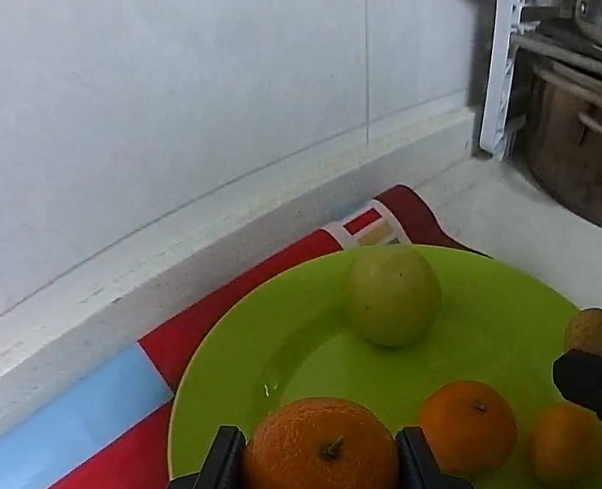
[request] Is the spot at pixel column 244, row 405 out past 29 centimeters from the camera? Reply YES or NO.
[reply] NO
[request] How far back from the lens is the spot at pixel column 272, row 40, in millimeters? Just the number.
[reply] 231
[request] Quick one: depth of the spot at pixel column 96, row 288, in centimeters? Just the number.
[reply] 21.5
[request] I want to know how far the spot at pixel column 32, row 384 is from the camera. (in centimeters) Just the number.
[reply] 19.3
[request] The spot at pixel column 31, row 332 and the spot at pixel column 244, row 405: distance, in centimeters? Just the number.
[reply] 11.3
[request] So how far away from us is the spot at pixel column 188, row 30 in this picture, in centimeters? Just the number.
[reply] 19.7
